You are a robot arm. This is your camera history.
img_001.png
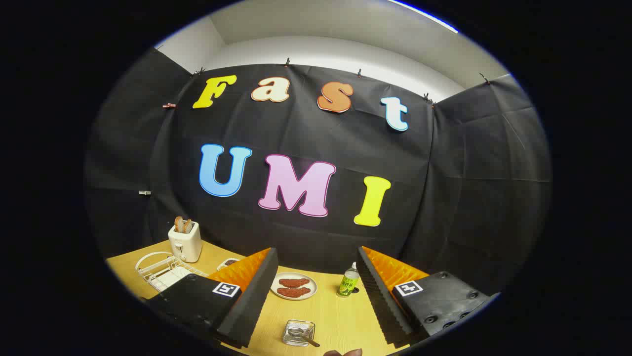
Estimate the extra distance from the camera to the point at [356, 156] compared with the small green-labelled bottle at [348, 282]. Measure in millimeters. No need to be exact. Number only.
341
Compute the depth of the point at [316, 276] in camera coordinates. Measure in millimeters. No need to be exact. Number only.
644
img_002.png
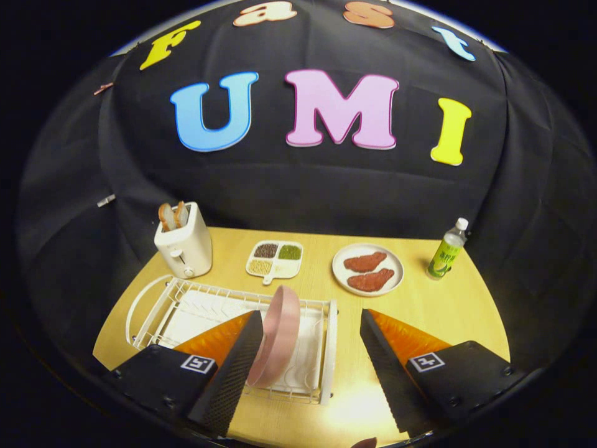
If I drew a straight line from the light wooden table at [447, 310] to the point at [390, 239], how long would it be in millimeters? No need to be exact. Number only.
338
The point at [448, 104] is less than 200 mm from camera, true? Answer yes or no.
No.
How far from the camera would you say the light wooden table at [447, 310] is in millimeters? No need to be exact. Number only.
367
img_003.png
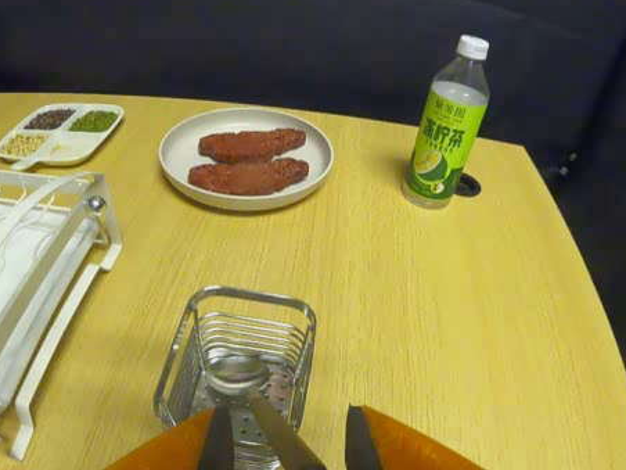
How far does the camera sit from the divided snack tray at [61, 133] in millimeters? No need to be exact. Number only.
513
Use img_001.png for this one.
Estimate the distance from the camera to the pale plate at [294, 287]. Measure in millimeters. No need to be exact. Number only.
518
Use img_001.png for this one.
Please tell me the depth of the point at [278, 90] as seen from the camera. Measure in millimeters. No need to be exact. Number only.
767
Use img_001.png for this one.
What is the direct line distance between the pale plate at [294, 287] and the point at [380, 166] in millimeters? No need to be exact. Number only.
793
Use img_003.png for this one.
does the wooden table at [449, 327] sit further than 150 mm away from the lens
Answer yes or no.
Yes.
